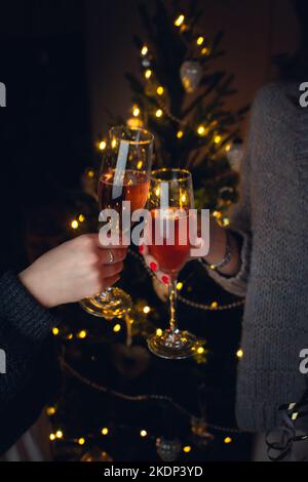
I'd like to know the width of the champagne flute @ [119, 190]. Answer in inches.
Somewhere near 2.1 inches.

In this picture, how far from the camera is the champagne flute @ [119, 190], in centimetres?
Its depth is about 85.1 centimetres.

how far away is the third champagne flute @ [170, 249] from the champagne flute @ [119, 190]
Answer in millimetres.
About 88 millimetres apart.

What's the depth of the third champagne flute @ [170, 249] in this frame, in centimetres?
It's roughly 85.8 centimetres from the lens.

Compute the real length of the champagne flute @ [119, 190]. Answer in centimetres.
It measures roughly 21.7 centimetres.

